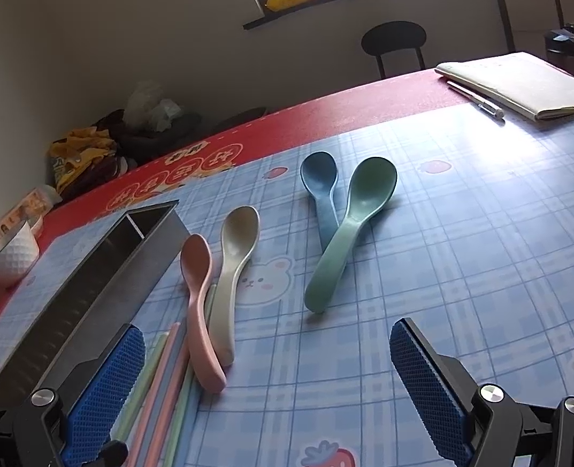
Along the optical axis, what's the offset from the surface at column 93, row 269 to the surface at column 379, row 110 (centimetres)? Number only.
11.5

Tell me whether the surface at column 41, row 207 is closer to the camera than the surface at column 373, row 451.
no

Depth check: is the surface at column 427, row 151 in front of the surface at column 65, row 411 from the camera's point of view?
no

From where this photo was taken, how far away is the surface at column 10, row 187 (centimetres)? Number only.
80.2

